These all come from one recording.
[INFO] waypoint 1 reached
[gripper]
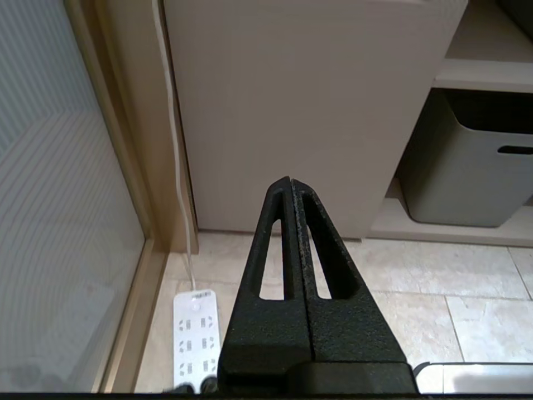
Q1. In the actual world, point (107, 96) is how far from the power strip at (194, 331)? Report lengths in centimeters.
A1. 45.1 centimeters

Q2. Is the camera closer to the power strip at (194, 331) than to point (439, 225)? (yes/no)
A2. yes

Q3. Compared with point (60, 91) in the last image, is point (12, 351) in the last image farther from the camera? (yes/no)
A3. no

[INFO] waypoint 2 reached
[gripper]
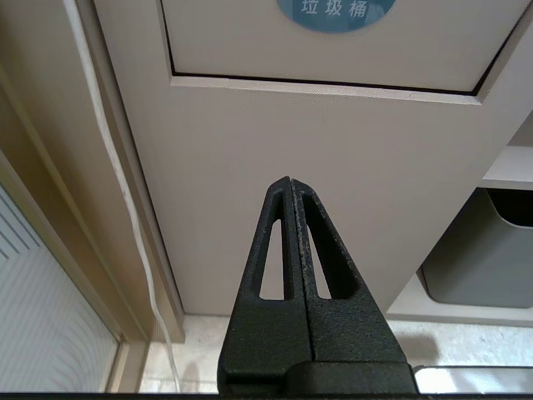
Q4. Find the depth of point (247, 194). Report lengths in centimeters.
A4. 48.2 centimeters

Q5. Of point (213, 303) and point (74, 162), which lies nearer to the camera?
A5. point (74, 162)

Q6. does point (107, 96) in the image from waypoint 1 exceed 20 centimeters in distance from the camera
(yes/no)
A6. yes

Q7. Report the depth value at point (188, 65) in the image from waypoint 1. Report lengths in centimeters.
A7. 56.8 centimeters

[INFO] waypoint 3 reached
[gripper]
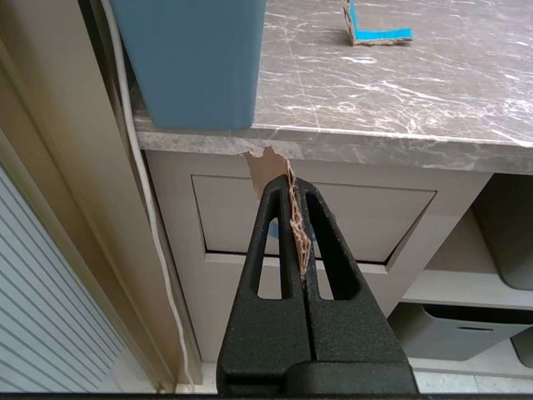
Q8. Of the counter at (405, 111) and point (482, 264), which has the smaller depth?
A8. the counter at (405, 111)

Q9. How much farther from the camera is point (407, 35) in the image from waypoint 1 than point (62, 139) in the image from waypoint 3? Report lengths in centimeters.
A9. 16.5 centimeters

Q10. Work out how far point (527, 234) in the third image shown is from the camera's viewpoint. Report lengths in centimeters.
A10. 66.7 centimeters

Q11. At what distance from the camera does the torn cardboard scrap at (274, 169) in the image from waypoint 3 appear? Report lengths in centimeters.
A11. 15.3 centimeters

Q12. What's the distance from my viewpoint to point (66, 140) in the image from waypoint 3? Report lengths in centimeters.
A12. 35.3 centimeters

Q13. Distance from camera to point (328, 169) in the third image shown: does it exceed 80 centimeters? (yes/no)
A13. no

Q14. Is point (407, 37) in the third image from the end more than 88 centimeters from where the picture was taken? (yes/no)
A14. no

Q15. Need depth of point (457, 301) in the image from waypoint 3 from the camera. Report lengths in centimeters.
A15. 69.8 centimeters

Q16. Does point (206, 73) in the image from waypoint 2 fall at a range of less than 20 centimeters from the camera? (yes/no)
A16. no

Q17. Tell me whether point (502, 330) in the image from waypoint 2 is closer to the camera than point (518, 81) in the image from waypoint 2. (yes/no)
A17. no

